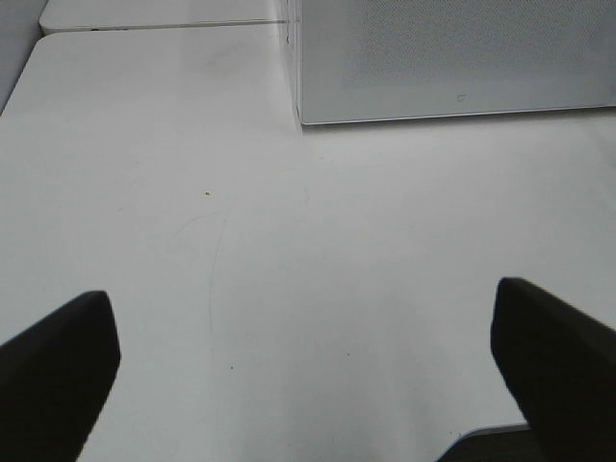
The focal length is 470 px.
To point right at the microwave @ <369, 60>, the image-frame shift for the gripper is up.
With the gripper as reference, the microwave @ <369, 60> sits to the right.
